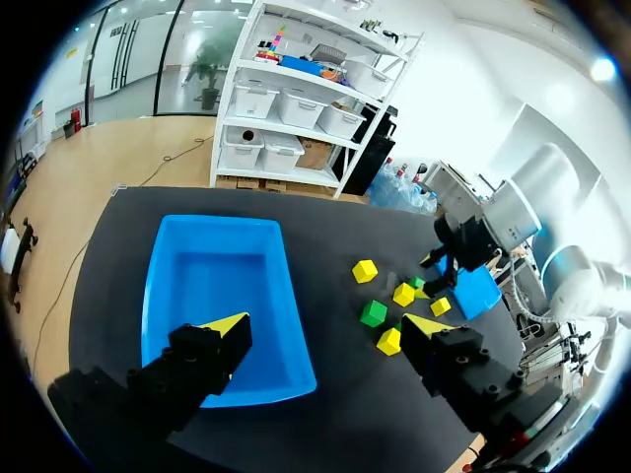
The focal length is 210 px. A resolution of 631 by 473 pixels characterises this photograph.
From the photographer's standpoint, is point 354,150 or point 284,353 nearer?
point 284,353

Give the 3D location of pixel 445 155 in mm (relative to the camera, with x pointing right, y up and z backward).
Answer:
(1608, 1152, -2276)

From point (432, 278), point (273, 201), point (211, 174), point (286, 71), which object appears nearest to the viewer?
point (273, 201)

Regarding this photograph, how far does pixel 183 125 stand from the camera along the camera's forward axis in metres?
1.768

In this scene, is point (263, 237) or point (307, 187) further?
point (307, 187)

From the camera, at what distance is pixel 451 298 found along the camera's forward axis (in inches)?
18.04

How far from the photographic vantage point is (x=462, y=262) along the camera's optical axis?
1.001 feet

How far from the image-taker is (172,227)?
0.227 m

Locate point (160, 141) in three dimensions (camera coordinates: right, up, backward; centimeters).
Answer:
(-168.6, 102.0, -143.3)

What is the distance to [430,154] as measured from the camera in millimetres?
2216

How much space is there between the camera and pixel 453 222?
12.52 inches

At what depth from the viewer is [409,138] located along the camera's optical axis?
1989 mm

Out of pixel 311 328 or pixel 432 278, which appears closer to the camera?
pixel 311 328

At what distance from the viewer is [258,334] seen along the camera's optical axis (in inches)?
9.58

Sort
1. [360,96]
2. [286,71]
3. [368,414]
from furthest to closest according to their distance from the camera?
[360,96] > [286,71] > [368,414]

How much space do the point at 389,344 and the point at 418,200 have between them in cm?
173.1

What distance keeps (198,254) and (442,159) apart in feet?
9.586

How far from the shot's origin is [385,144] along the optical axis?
1683 millimetres

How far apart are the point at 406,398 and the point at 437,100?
2.569 metres

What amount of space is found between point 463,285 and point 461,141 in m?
2.697

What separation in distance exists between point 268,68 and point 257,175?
32.12 inches

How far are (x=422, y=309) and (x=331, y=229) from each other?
264 millimetres

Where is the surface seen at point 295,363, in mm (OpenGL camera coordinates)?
(-32, -133, -196)
